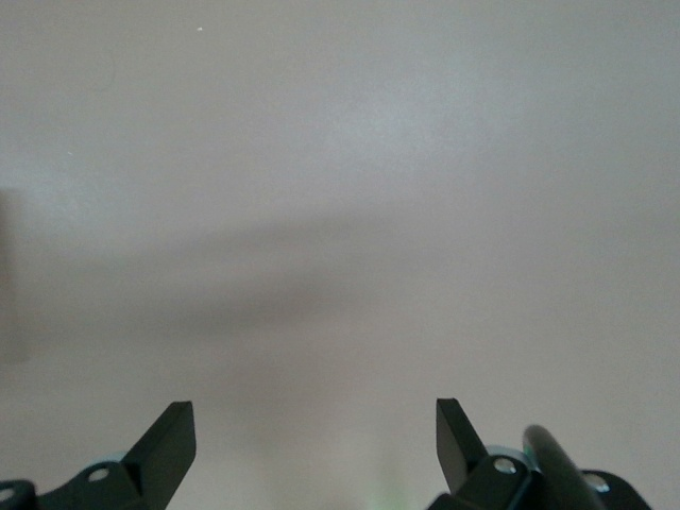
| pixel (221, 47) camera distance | 52.6 centimetres. |
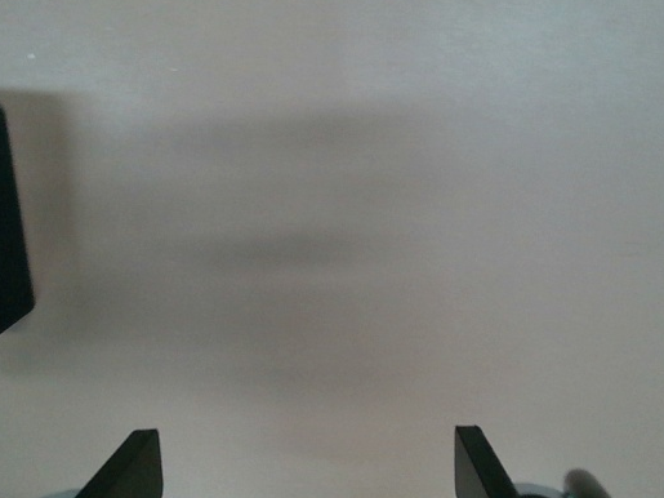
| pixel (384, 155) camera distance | 43.4 centimetres. |
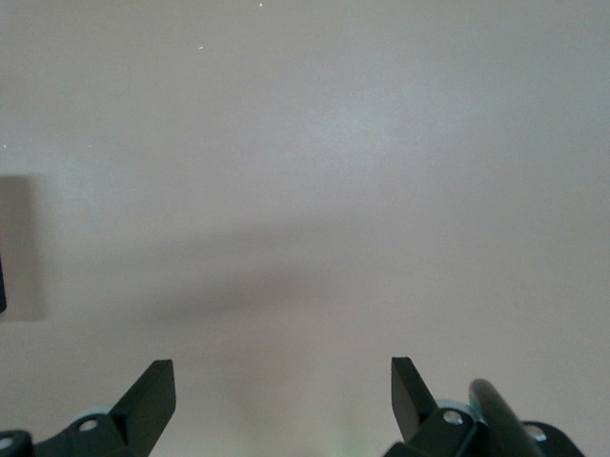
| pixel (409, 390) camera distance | 12.2 centimetres. |
